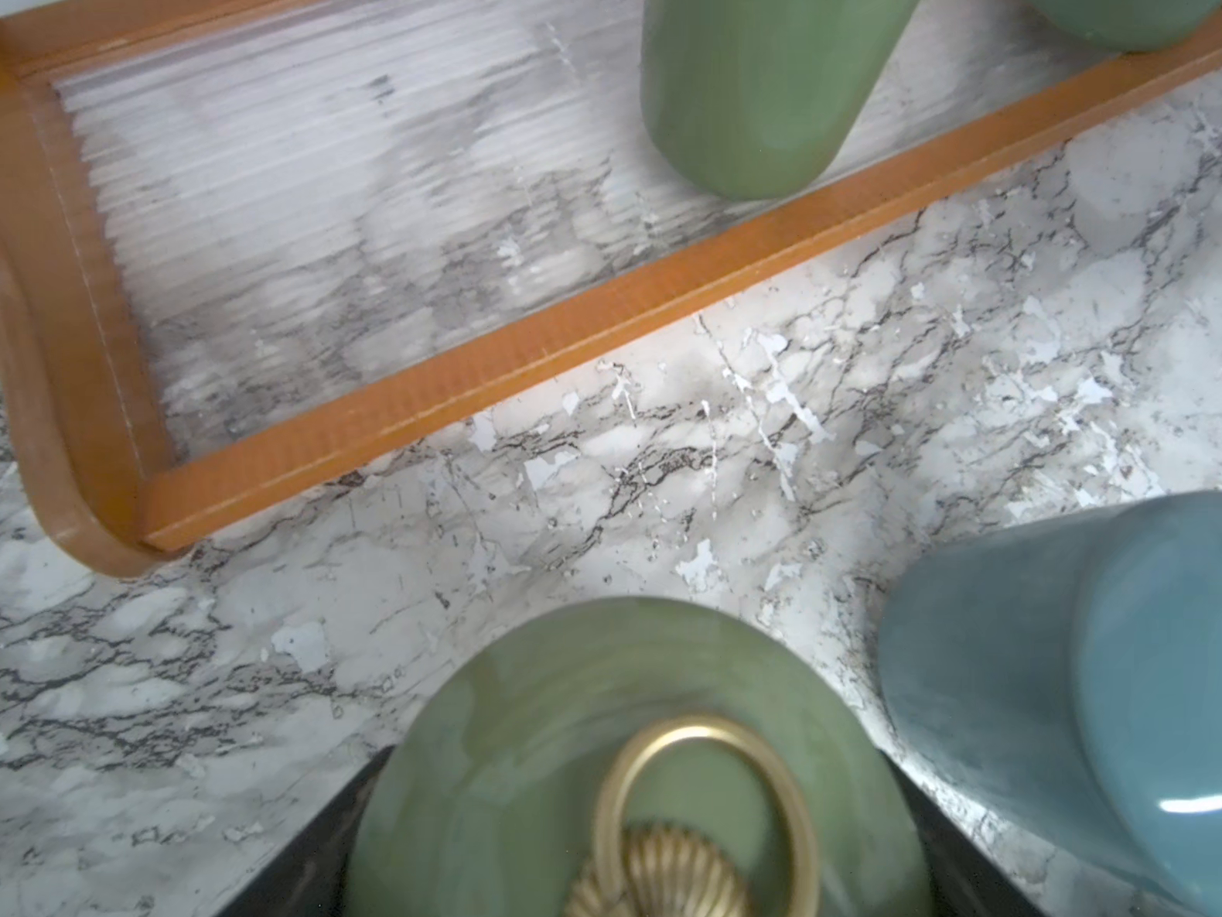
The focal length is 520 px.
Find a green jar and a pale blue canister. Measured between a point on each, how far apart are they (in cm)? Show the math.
Green jar: pixel (756, 72), depth ~ 13.4 cm
Pale blue canister: pixel (1117, 659), depth ~ 9.3 cm
Gap across the image ~ 13.9 cm
Depth gap = 13.4 - 9.3 = 4.1 cm
Distance = sqrt(gap across the image**2 + depth gap**2) = sqrt(13.9**2 + 4.1**2) = 14.5 cm
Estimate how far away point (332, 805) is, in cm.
7.7
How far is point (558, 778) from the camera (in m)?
0.061
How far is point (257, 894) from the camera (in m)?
0.061
